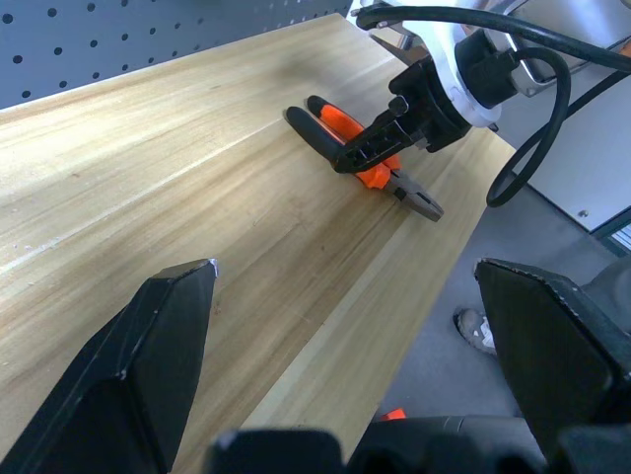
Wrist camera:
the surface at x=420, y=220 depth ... 33 centimeters
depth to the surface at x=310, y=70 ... 39 centimeters
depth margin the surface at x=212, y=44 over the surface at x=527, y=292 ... 27 centimeters
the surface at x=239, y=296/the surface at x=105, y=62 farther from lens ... The surface at x=105, y=62
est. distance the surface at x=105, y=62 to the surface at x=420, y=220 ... 27 centimeters
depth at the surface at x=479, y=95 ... 23 centimeters
